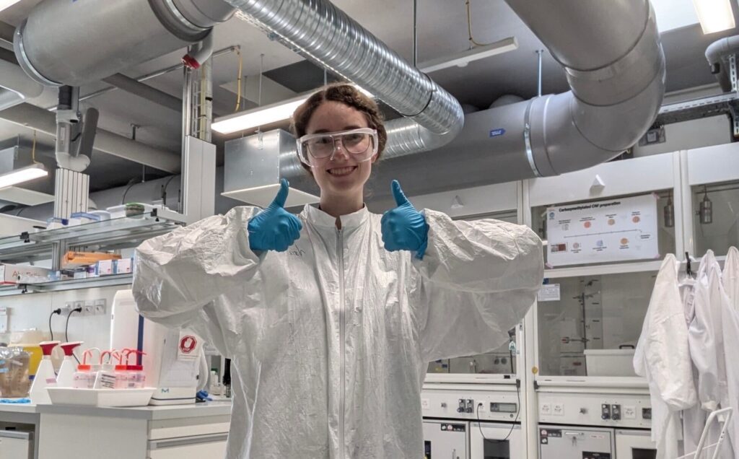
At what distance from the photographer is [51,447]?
2477 mm

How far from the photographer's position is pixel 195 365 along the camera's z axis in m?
2.65

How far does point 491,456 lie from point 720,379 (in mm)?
1656

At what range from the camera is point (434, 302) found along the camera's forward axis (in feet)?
4.62

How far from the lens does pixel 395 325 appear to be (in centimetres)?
136

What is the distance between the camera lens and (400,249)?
1.32 meters

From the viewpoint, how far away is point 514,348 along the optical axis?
457 centimetres

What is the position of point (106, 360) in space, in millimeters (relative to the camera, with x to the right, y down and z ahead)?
(-1024, 510, 2570)

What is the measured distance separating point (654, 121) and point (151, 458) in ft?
11.0

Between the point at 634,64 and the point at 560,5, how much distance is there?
712 mm

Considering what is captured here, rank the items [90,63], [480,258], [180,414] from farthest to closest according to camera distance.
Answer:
[90,63] > [180,414] > [480,258]

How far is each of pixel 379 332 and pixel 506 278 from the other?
0.91ft

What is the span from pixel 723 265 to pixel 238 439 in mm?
3423

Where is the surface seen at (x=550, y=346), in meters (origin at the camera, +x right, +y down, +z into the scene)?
(1.23, 0.79, 4.48)

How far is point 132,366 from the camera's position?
2471 mm

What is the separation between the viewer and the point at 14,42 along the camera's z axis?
12.3ft

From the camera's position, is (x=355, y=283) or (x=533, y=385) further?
(x=533, y=385)

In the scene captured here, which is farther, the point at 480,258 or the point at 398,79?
the point at 398,79

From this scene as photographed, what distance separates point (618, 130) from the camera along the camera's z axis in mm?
3662

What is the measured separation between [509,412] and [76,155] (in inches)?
130

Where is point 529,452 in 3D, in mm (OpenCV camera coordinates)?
(1035, 1446, 4273)

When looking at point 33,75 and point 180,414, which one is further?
point 33,75

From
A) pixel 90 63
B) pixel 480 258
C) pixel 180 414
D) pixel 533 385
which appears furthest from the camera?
pixel 533 385
